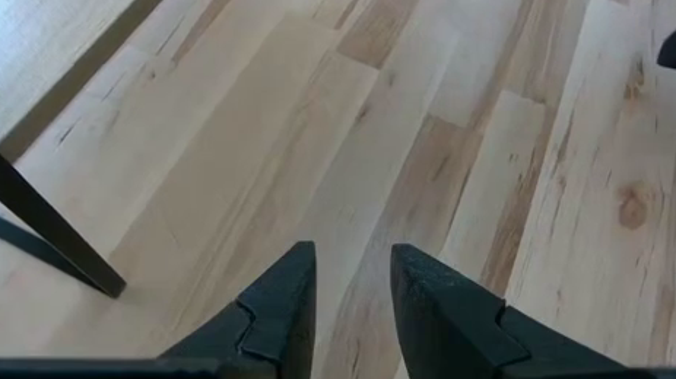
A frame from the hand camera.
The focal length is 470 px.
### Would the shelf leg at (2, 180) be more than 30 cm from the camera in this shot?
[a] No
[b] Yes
a

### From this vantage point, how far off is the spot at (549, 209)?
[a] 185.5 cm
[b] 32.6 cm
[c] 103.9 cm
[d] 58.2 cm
b

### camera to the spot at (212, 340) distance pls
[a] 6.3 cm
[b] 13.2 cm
a

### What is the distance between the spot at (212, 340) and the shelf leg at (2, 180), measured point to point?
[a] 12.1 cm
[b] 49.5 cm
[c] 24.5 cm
a

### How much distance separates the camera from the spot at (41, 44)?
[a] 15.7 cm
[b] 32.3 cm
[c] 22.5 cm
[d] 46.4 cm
a

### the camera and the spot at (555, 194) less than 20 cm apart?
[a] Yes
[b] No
b

